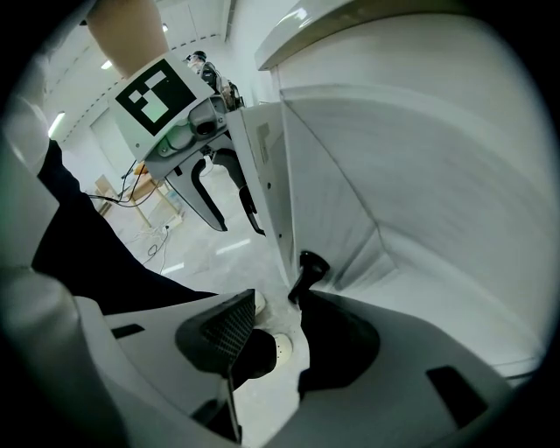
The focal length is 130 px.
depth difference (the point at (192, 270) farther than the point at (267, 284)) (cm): 12.5
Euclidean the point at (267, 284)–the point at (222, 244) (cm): 43.0
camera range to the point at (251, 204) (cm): 17.7
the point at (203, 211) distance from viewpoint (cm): 14.2
